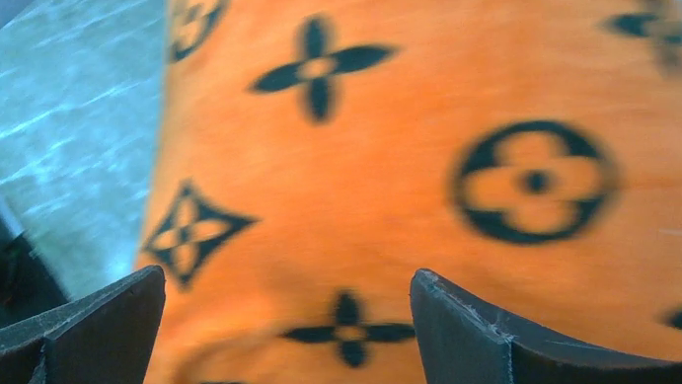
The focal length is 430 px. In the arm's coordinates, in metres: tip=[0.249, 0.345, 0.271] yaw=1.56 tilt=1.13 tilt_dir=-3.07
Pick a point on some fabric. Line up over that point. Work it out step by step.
Fabric: at (430, 214)
Spot straight below the gripper: (310, 289)
Offset right in the image ≈ 0.054 m
Offset up in the image ≈ 0.029 m
Image right, in the arm's axes = (cos(yaw), sin(yaw)) = (cos(1.56), sin(1.56)) = (0.011, 1.000)
Image up, in the arm's axes = (-sin(yaw), cos(yaw)) = (-1.000, 0.011)
Move = offset right × image right + offset up × image up = 0.054 × (0.011, 1.000) + 0.029 × (-1.000, 0.011) = (-0.028, 0.054) m
Target = tip + move = (0.249, 0.345) + (-0.028, 0.054) = (0.221, 0.399) m
Length of the move = √((-0.028)² + 0.054²) = 0.061 m
Already lined up (within 0.02 m)? 0.061 ≥ 0.02, so no
